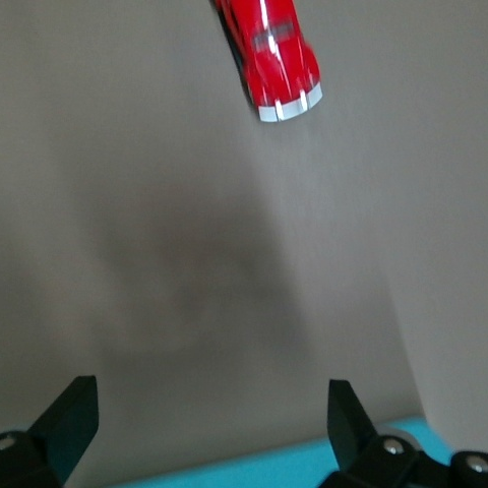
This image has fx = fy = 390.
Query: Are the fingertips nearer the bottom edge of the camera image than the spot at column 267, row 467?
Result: No.
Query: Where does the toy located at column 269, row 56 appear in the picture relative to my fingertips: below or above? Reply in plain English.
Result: In the picture, the toy located at column 269, row 56 is above the fingertips.
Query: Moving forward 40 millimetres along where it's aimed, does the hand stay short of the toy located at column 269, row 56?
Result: yes
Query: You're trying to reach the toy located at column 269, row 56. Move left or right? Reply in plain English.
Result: To reach the toy located at column 269, row 56, the hand has to go right.
